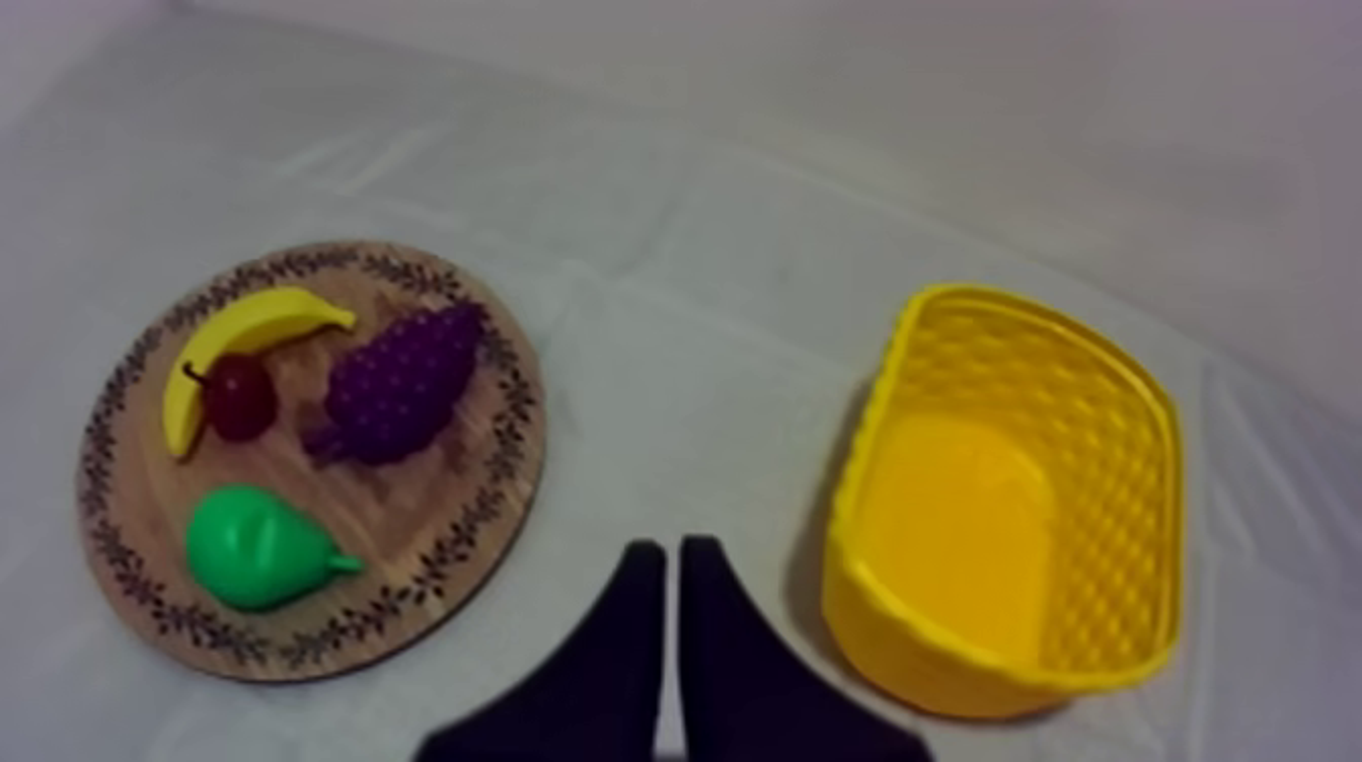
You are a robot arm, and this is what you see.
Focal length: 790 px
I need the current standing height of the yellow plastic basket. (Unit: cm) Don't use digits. Eleven centimetres
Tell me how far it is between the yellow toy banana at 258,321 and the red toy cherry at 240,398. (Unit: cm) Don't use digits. Six centimetres
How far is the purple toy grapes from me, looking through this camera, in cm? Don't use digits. Thirty-nine centimetres
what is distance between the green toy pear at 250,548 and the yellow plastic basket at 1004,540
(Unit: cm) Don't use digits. Forty-one centimetres
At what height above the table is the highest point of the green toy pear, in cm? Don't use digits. Six centimetres
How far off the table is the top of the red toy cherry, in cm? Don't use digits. Four centimetres
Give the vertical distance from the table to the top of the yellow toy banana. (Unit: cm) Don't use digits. Three centimetres
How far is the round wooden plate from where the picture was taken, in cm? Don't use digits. Thirty-nine centimetres
